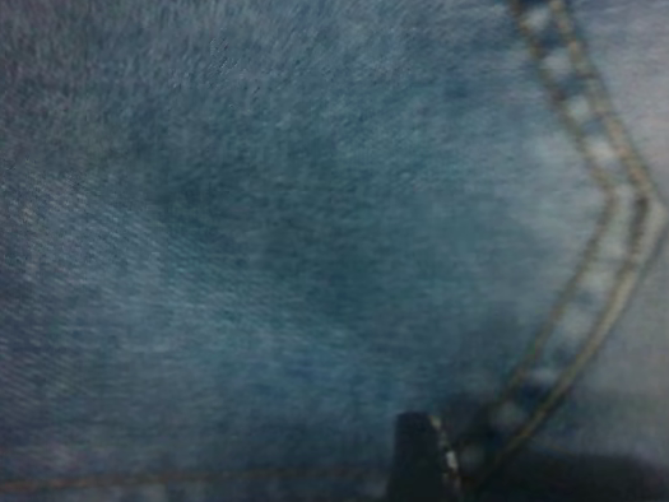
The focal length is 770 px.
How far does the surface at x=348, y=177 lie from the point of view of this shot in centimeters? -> Approximately 16 centimeters
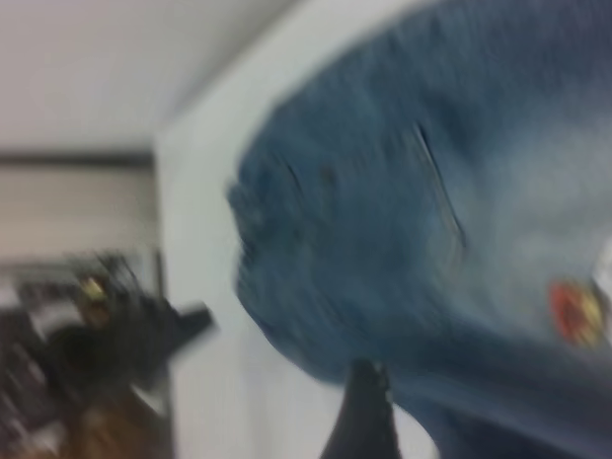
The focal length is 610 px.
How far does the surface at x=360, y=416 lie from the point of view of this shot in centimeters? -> Approximately 10 centimeters
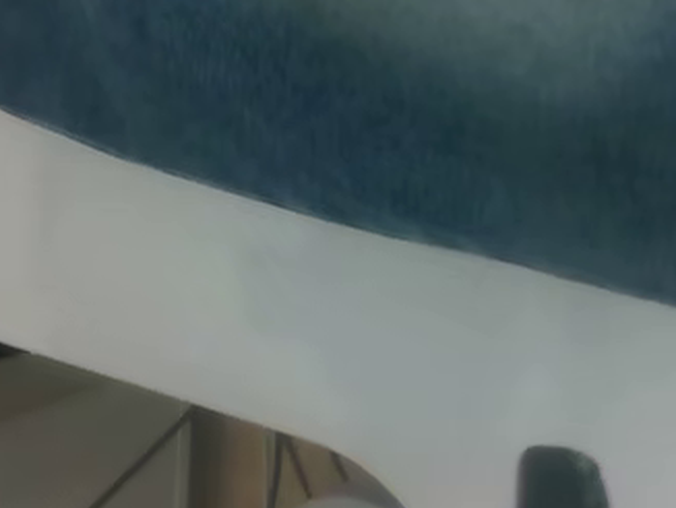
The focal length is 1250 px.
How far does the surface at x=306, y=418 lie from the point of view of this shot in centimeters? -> Approximately 36 centimeters
